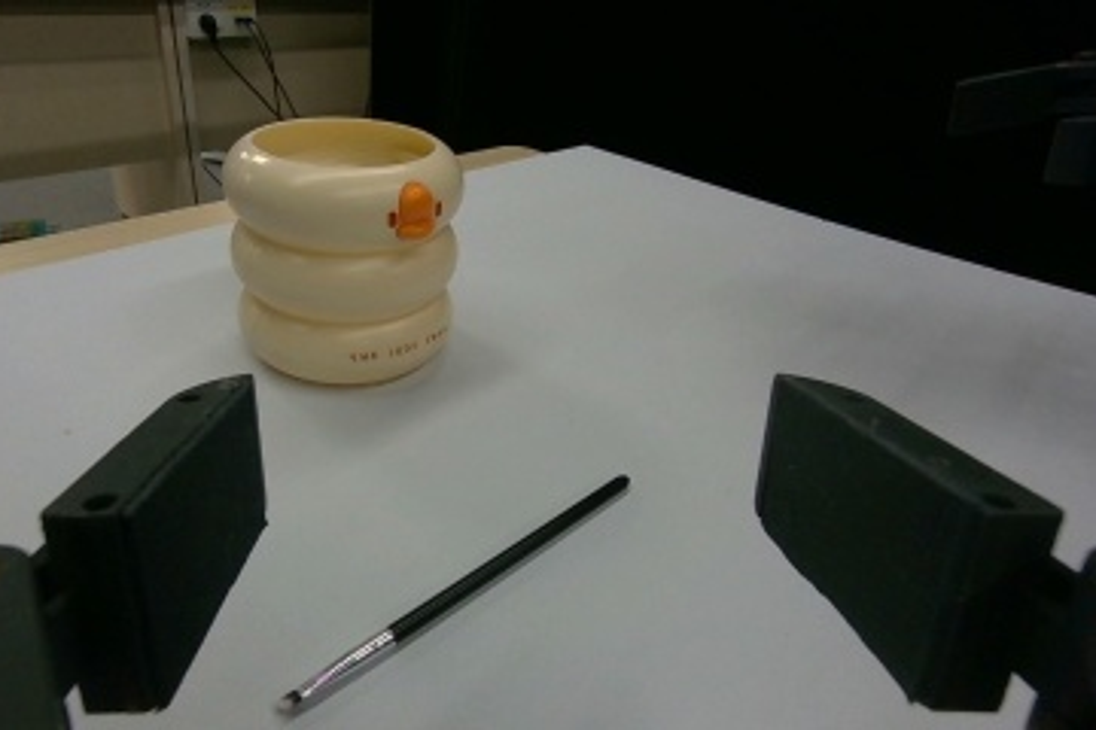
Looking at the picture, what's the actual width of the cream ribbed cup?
94 millimetres
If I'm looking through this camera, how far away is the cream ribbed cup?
254 millimetres
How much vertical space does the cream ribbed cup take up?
97 millimetres
